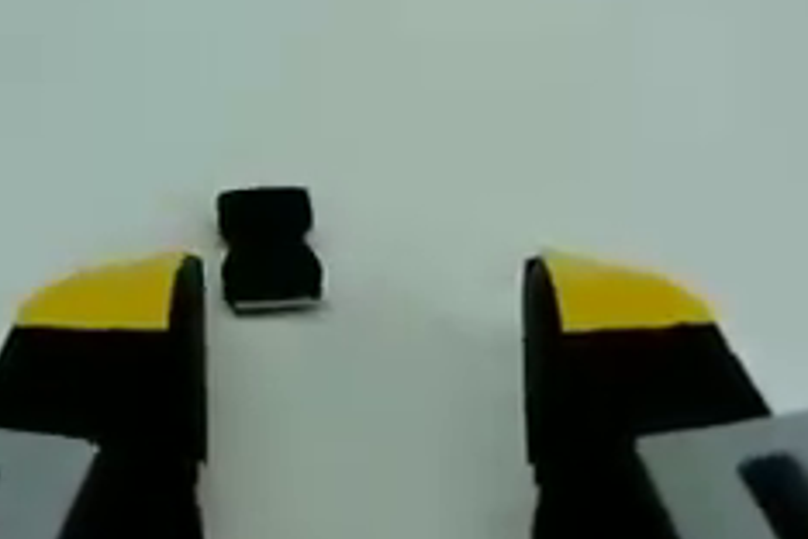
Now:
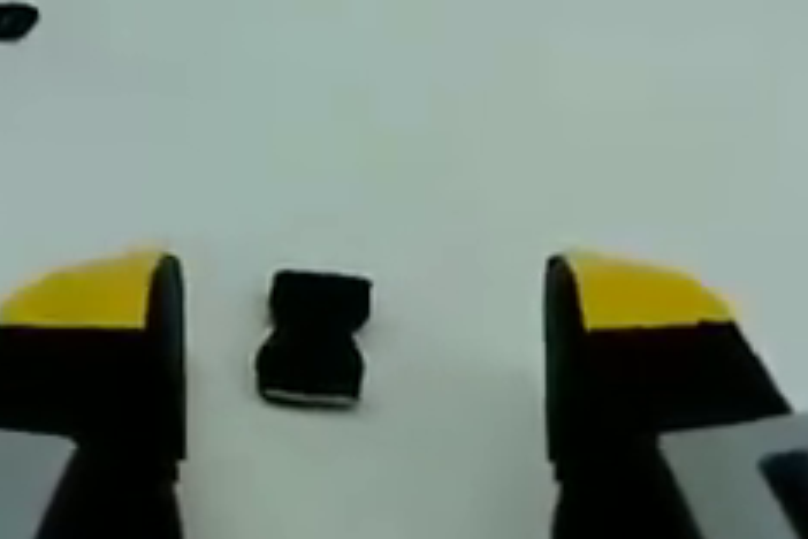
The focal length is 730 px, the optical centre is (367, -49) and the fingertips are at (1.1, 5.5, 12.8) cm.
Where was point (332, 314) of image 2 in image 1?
[277, 229]
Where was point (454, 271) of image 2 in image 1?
[392, 197]
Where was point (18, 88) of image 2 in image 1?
out of view
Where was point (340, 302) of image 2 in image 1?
[282, 214]
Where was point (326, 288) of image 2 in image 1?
[266, 201]
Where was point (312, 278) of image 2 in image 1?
[251, 194]
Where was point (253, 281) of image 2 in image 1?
[202, 210]
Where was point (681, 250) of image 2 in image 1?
[610, 193]
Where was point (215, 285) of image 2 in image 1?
[162, 221]
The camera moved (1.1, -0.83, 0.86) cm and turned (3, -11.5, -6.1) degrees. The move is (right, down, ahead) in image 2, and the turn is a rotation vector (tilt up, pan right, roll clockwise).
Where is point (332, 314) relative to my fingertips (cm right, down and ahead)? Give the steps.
In image 1: (277, 229)
Lens distortion: large, but it has little effect on this depth
Without the rotation = (277, 229) rotated by (-3, 11.5, 6.1) degrees = (392, 268)
Disparity in x = 392 − 332 = 60 px
Pixels from centre = 392 − 367 = 25 px
Depth = (focal length × move right − pixels from centre × move ahead) ÷ disparity = (730 × 1.1 − 25 × 0.86) ÷ 60 = (803 − 21.5) ÷ 60 = 781.5 ÷ 60 = 13.0 cm
Right of the camera ≈ -0.7 cm
Down from the camera ≈ 7.1 cm
From the fingertips = (right, down, depth) − fingertips = (-0.7, 7.1, 13.0) − (1.1, 5.5, 12.8) = (-1.8, 1.6, 0.2) cm
Would closing now pinch that exact spot? maybe
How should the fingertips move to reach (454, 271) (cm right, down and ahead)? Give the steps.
In image 1: (392, 197)
Lens distortion: too large to triangulate
Depth ≈ 15.3 cm
Right of the camera ≈ 2.0 cm
Down from the camera ≈ 7.2 cm
From the fingertips = (right, down, depth) − fingertips = (2.0, 7.2, 15.3) − (1.1, 5.5, 12.8) = (0.9, 1.7, 2.5) cm
Would closing now pinch that exact spot? no
